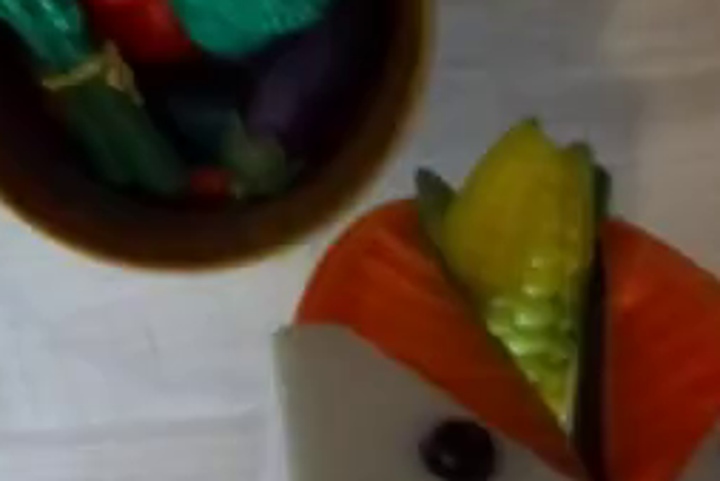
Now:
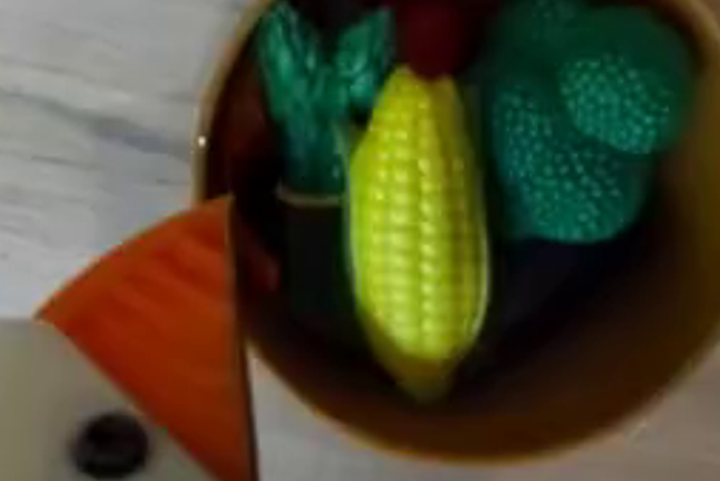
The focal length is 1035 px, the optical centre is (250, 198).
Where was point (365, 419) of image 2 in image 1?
[166, 252]
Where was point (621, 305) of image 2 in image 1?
[398, 64]
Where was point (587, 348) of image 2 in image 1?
[378, 115]
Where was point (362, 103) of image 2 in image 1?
out of view
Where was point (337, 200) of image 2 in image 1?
[84, 72]
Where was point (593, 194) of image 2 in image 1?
out of view
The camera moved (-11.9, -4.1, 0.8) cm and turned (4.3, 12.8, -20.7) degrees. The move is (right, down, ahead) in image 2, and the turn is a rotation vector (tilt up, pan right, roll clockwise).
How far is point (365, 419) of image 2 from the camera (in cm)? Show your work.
Match in image 1: (166, 252)
Lens distortion: small
Corrected for the turn = (166, 252) rotated by (-4.3, -12.8, 20.7) degrees = (-100, 255)
Shift in x = -100 - 365 = -465 px
Pixels from centre = -100 - 250 = -350 px
Depth = (focal length * move right - pixels from centre * move ahead) / shift = (1035 * (-11.9) - (-350) * 0.8) / (-465) = (-12316.5 - (-280)) / (-465) = -12036.5 / (-465) = 25.9 cm
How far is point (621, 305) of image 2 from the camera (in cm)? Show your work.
Match in image 1: (398, 64)
Lens distortion: small
Corrected for the turn = (398, 64) rotated by (-4.3, -12.8, 20.7) degrees = (194, 161)
Shift in x = 194 - 621 = -427 px
Pixels from centre = 194 - 250 = -56 px
Depth = (focal length * move right - pixels from centre * move ahead) / shift = (1035 * (-11.9) - (-56) * 0.8) / (-427) = (-12316.5 - (-44.8)) / (-427) = -12271.7 / (-427) = 28.7 cm
